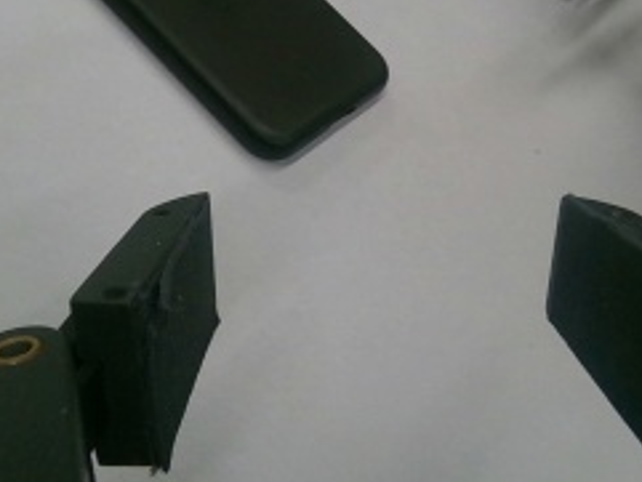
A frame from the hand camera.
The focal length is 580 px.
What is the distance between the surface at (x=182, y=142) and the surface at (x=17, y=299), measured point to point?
71mm

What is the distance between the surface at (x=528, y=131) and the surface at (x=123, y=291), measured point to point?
236mm

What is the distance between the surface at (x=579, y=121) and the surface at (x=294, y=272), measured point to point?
184mm

